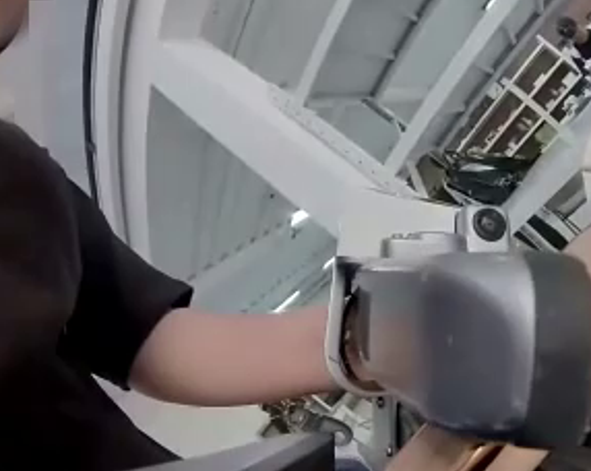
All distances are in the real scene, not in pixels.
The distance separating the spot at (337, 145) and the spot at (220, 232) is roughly 251.5 cm.
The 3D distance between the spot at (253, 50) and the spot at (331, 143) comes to 147.0 cm.
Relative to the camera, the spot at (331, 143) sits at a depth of 112.1 cm.
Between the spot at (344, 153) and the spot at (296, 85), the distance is 195.3 cm.
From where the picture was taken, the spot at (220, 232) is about 343.3 cm away.
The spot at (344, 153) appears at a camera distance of 110.2 cm.
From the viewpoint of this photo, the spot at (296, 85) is 275.5 cm away.
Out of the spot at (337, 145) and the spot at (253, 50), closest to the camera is the spot at (337, 145).
